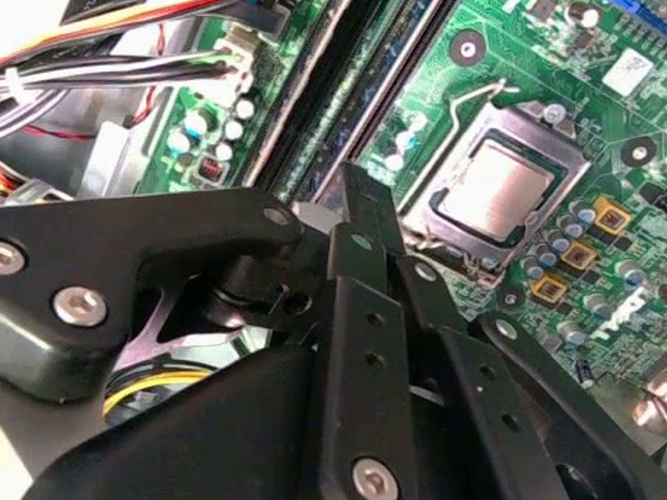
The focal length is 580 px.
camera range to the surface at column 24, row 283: 7.1 centimetres
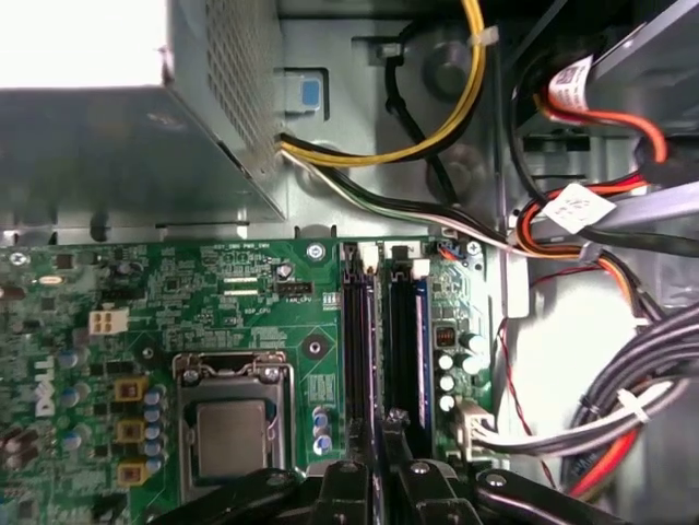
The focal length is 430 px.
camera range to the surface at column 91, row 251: 19.3 centimetres
